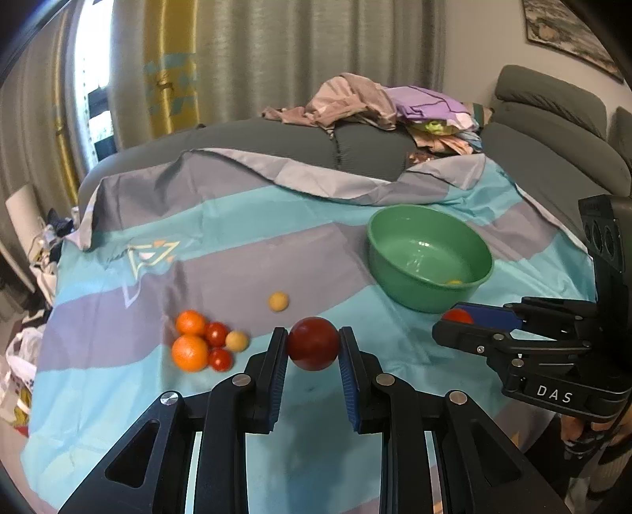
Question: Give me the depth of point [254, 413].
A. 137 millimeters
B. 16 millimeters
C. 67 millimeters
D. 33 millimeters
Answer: C.

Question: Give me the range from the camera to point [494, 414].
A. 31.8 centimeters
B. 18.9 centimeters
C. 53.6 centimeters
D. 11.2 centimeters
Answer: B.

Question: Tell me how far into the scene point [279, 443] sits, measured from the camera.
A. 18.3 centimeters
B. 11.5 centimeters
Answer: A.

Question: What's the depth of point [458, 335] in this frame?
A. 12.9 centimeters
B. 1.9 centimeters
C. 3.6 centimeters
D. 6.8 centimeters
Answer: A.

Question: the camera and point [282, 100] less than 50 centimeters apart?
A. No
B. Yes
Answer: A.

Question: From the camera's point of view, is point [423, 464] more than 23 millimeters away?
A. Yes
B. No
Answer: A.

